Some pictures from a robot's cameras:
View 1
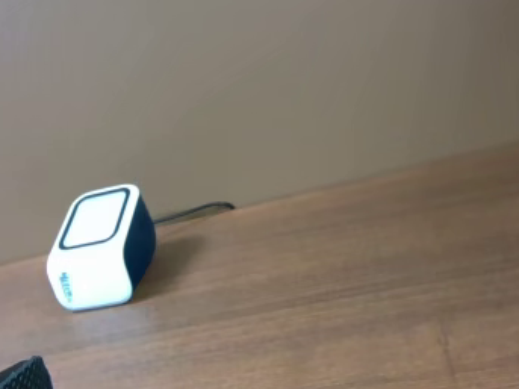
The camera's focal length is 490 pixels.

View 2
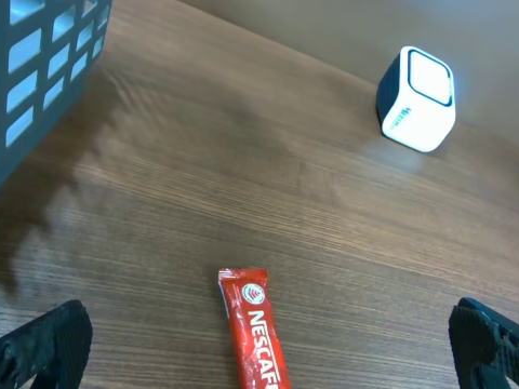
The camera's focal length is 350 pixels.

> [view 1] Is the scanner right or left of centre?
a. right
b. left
b. left
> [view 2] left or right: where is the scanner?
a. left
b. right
b. right
